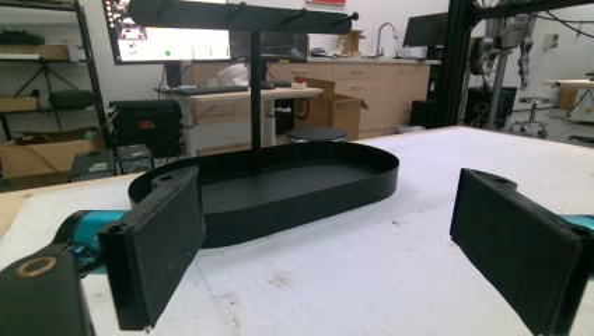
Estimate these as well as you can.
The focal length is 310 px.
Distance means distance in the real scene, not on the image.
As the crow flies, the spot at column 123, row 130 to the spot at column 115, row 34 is 4 ft.
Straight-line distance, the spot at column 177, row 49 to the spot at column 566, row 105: 16 ft.
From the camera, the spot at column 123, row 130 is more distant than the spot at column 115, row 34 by 3 ft.
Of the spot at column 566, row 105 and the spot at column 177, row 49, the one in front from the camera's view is the spot at column 177, row 49.
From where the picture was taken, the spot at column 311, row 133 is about 5 ft away.
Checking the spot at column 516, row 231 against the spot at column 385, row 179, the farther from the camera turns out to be the spot at column 385, row 179.
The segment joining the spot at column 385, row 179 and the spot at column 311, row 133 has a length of 4 ft.
